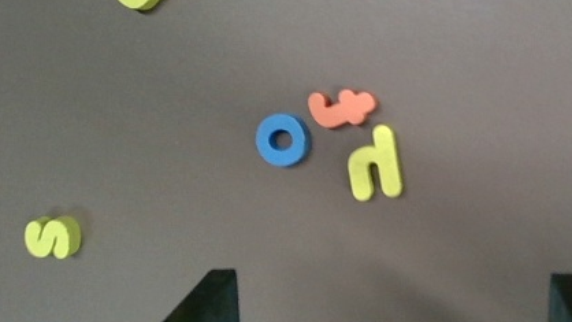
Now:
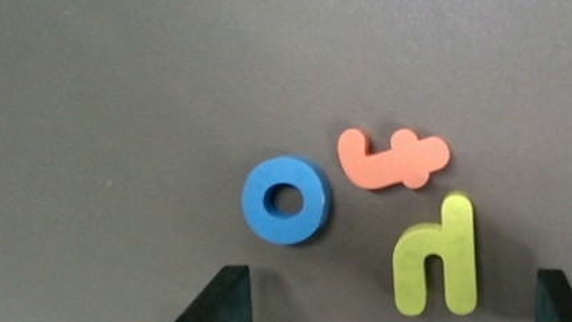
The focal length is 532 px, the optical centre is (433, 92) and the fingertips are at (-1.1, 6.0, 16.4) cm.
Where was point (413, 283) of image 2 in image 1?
[362, 181]
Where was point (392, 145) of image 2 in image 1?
[339, 100]
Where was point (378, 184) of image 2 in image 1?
[334, 124]
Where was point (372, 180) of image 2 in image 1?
[331, 122]
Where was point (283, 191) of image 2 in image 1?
[280, 134]
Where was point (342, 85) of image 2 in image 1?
[308, 67]
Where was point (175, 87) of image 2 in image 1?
[208, 79]
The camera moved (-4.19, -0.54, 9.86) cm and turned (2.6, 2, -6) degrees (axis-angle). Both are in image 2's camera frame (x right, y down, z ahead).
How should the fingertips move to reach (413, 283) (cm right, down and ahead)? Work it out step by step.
Match in image 1: (362, 181)
Lens distortion: small
Without the rotation = (362, 181) rotated by (-2.6, -2, 6) degrees = (332, 198)
Disparity in y = 198 - 283 = -85 px
Pixels from centre = 198 - 92 = 106 px
Depth = (focal length * move down - pixels from centre * move ahead) / disparity = (532 * (-0.54) - 106 * 9.86) / (-85) = (-287.28 - 1045.16) / (-85) = -1332.44 / (-85) = 15.7 cm
Right of the camera = (x - centre x) * depth / focal length = (413 - 433) * 15.7 / 532 = -0.6 cm
Down from the camera = (y - centre y) * depth / focal length = (283 - 92) * 15.7 / 532 = 5.6 cm
From the fingertips = (right, down, depth) - fingertips = (-0.6, 5.6, 15.7) - (-1.1, 6.0, 16.4) = (0.5, -0.4, -0.7) cm
If I closed now, would that point be between the fingertips? yes
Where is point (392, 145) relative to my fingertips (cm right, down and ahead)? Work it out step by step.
Match in image 1: (339, 100)
Lens distortion: small
Without the rotation = (339, 100) rotated by (-2.6, -2, 6) degrees = (318, 113)
Disparity in x = 318 - 392 = -74 px
Pixels from centre = 318 - 433 = -115 px
Depth = (focal length * move right - pixels from centre * move ahead) / disparity = (532 * (-4.19) - (-115) * 9.86) / (-74) = (-2229.08 - (-1133.9)) / (-74) = -1095.18 / (-74) = 14.8 cm
Right of the camera = (x - centre x) * depth / focal length = (392 - 433) * 14.8 / 532 = -1.1 cm
Down from the camera = (y - centre y) * depth / focal length = (145 - 92) * 14.8 / 532 = 1.5 cm
From the fingertips = (right, down, depth) - fingertips = (-1.1, 1.5, 14.8) - (-1.1, 6.0, 16.4) = (0.0, -4.5, -1.6) cm
If I closed now, would that point be between the fingertips? no
